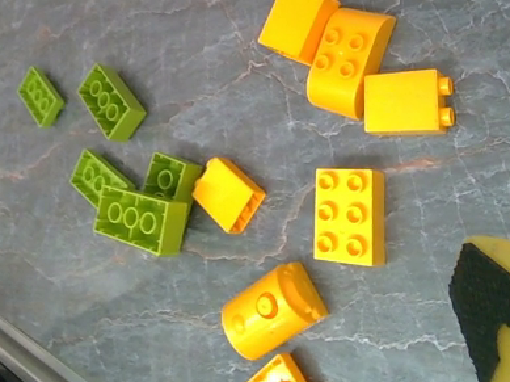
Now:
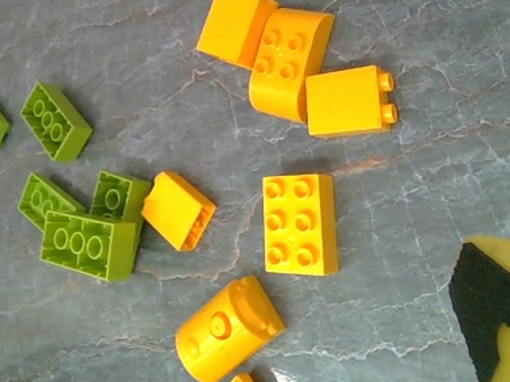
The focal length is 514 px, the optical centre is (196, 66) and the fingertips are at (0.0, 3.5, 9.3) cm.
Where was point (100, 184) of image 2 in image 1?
[153, 164]
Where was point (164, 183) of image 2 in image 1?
[216, 167]
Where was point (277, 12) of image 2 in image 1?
[339, 11]
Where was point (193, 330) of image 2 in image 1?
[239, 307]
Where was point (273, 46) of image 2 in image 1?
[334, 44]
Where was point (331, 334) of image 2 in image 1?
[373, 323]
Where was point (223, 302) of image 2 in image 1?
[271, 284]
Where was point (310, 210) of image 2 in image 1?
[362, 203]
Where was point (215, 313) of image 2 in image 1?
[262, 293]
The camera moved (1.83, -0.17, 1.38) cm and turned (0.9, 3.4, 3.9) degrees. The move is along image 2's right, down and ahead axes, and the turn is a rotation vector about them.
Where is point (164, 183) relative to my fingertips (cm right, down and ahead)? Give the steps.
In image 1: (216, 167)
Lens distortion: small
With the camera's turn undone = (216, 167) rotated by (-0.9, -3.4, -3.9) degrees = (193, 175)
Disparity in x = 193 - 164 = 29 px
Pixels from centre = 193 - 196 = -3 px
Depth = (focal length · move right - pixels from centre · move ahead) / disparity = (514 · 1.83 - (-3) · 1.38) / 29 = (940.62 - (-4.14)) / 29 = 944.76 / 29 = 32.6 cm
Right of the camera = (x - centre x) · depth / focal length = (164 - 196) · 32.6 / 514 = -2.0 cm
Down from the camera = (y - centre y) · depth / focal length = (183 - 66) · 32.6 / 514 = 7.4 cm
From the fingertips = (right, down, depth) - fingertips = (-2.0, 7.4, 32.6) - (0.0, 3.5, 9.3) = (-2.0, 3.9, 23.3) cm
Between the fingers? no
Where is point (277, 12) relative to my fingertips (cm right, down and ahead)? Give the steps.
In image 1: (339, 11)
Lens distortion: small
With the camera's turn undone = (339, 11) rotated by (-0.9, -3.4, -3.9) degrees = (303, 11)
Disparity in x = 303 - 277 = 26 px
Pixels from centre = 303 - 196 = 107 px
Depth = (focal length · move right - pixels from centre · move ahead) / disparity = (514 · 1.83 - 107 · 1.38) / 26 = (940.62 - 147.66) / 26 = 792.96 / 26 = 30.5 cm
Right of the camera = (x - centre x) · depth / focal length = (277 - 196) · 30.5 / 514 = 4.8 cm
Down from the camera = (y - centre y) · depth / focal length = (12 - 66) · 30.5 / 514 = -3.2 cm
From the fingertips = (right, down, depth) - fingertips = (4.8, -3.2, 30.5) - (0.0, 3.5, 9.3) = (4.8, -6.7, 21.2) cm
Between the fingers? no
